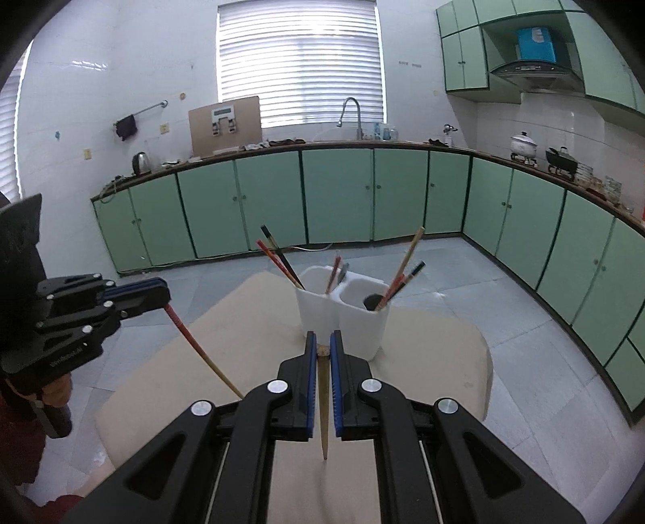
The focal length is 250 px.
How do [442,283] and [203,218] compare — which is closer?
[442,283]

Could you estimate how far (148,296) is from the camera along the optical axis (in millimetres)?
144

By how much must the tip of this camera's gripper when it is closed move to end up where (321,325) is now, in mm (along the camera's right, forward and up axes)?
(-2, 270, -46)

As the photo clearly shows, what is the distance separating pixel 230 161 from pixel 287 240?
69.7 cm

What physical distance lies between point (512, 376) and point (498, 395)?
140mm

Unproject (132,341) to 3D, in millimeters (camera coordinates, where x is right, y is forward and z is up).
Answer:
(-1098, 1088, -388)

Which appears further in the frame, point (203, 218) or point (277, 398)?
point (203, 218)

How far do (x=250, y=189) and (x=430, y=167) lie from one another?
131.0 cm

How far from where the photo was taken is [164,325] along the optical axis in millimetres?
1204

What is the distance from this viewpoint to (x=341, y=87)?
1.662 metres

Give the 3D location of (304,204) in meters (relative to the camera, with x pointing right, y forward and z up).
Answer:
(-0.118, 1.642, 0.480)

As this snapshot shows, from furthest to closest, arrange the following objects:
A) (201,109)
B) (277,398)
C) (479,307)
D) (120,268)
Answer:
(120,268) → (201,109) → (479,307) → (277,398)

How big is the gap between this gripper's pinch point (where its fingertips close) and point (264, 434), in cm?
7.4

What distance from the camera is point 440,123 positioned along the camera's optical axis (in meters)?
1.884

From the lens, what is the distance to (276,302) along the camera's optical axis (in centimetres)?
54.3

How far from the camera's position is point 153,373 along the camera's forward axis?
365 millimetres

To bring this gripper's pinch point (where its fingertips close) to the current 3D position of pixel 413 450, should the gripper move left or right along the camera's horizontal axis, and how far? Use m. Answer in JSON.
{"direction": "right", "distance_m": 0.023}

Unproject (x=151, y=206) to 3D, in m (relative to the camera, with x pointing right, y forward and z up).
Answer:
(-1.253, 1.453, 0.496)

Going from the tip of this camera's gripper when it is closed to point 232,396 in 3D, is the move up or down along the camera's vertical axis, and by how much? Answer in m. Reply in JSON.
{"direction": "down", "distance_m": 0.156}

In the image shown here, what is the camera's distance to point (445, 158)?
1.576 metres

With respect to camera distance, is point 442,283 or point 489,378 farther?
point 442,283

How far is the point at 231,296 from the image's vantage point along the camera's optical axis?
56.5 centimetres

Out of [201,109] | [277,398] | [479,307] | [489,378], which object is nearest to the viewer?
[277,398]

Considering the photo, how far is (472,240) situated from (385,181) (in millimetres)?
928

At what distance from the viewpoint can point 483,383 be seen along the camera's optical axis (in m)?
0.320

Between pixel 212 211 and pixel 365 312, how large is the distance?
1567mm

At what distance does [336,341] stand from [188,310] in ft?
4.717
